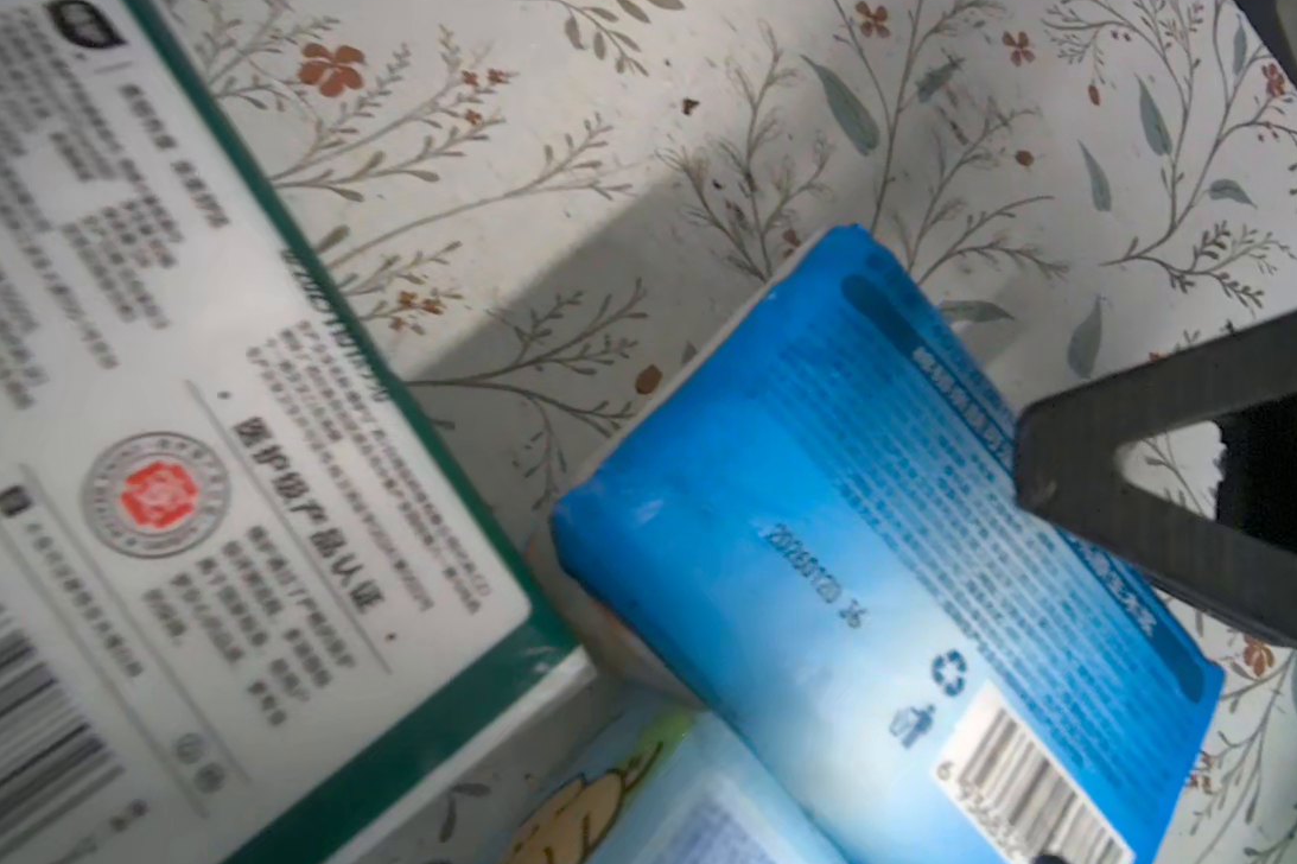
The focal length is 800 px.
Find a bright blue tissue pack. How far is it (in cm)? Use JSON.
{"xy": [957, 672], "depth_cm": 14.4}
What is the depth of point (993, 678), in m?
0.146
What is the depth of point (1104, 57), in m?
0.306
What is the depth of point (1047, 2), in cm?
29.9
